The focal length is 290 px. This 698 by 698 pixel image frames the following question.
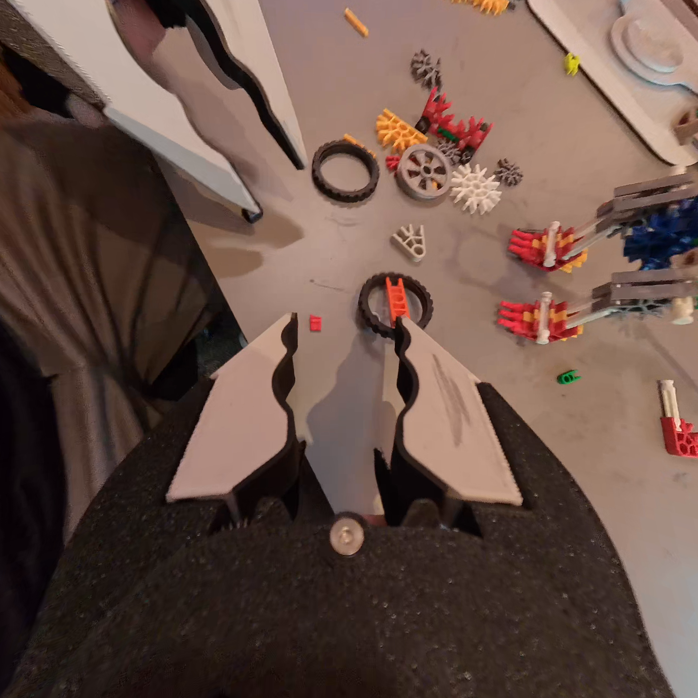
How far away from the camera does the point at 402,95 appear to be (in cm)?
22.3

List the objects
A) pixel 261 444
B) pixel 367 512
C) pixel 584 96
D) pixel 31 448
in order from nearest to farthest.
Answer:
pixel 261 444 → pixel 367 512 → pixel 31 448 → pixel 584 96

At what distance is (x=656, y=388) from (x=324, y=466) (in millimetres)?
227

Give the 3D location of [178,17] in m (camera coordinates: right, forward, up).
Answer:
(-0.077, 0.132, 0.149)

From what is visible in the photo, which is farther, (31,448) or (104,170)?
(104,170)

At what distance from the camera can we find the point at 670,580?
168 millimetres

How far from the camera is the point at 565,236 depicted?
191 mm

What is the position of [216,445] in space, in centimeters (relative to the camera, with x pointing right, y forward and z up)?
(-3.2, 7.2, -2.4)

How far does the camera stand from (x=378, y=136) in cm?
20.6

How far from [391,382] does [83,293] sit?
0.243 metres

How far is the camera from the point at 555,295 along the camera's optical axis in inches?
7.97

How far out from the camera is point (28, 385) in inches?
7.40

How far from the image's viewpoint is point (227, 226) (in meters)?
0.174

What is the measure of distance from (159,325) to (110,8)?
22.3 cm

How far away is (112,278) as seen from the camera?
241 mm

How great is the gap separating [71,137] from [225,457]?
1.177 ft
